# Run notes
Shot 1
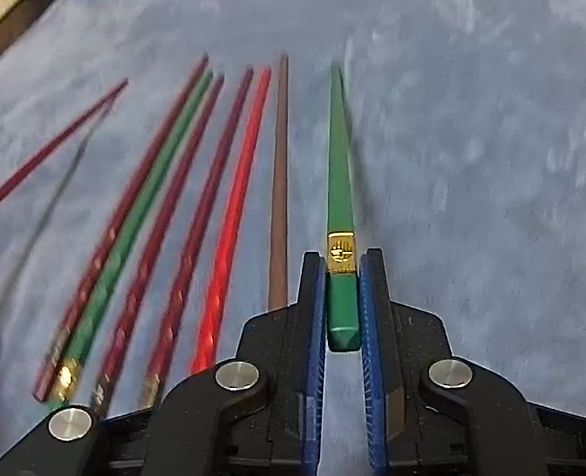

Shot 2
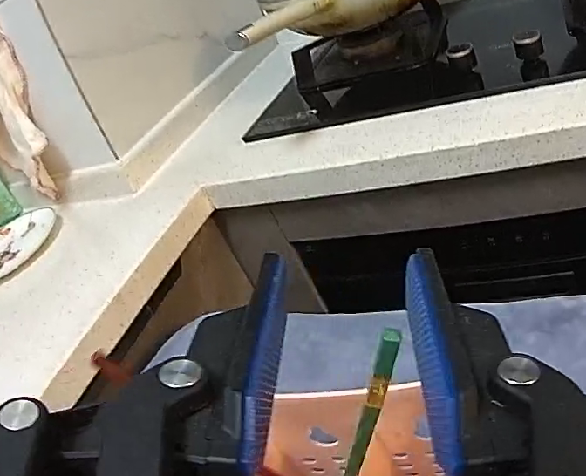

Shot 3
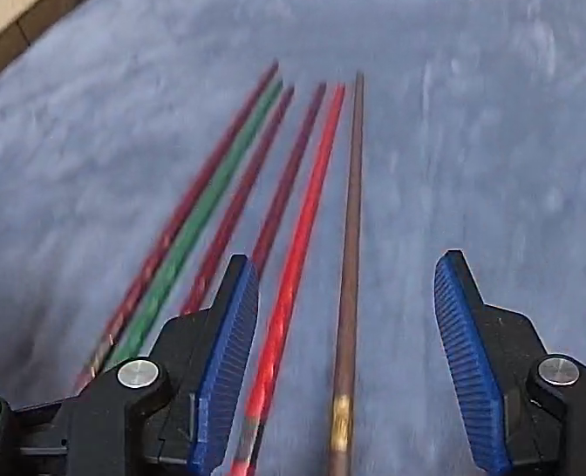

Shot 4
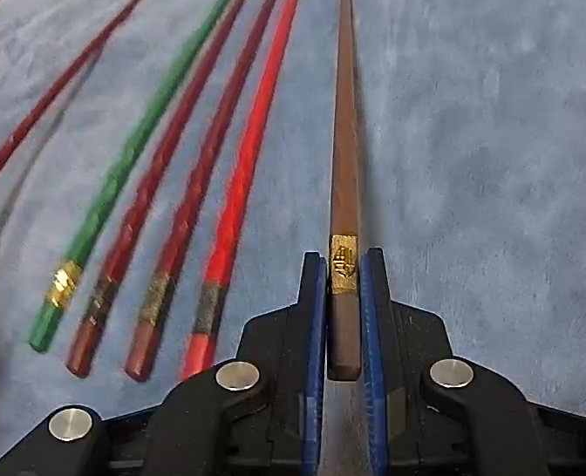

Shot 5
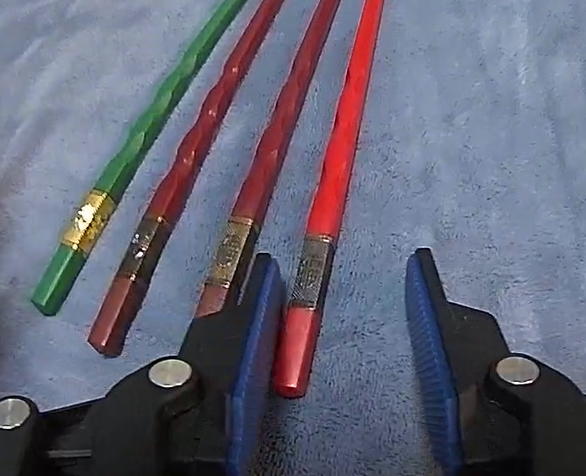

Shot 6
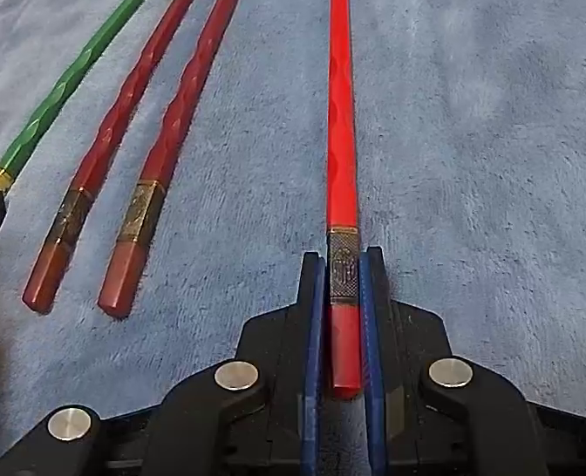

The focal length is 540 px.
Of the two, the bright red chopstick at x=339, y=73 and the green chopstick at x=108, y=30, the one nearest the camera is the bright red chopstick.
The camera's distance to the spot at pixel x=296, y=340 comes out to 0.091 meters.
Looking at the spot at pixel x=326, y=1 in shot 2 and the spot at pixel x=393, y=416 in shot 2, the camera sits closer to the spot at pixel x=393, y=416 in shot 2.
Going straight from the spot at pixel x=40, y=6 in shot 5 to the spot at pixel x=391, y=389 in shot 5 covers 0.232 meters.
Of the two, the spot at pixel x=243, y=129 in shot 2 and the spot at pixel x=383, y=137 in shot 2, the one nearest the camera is the spot at pixel x=383, y=137 in shot 2.
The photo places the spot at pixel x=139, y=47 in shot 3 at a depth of 0.398 meters.
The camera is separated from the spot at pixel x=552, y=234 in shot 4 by 0.165 meters.
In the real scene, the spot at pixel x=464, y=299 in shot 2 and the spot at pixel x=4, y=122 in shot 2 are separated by 0.749 meters, point to point.
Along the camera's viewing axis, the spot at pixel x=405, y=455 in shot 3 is 0.190 meters out.
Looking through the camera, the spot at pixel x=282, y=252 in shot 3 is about 0.256 meters away.
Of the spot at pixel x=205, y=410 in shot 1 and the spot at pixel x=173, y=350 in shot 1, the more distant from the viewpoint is the spot at pixel x=173, y=350 in shot 1.
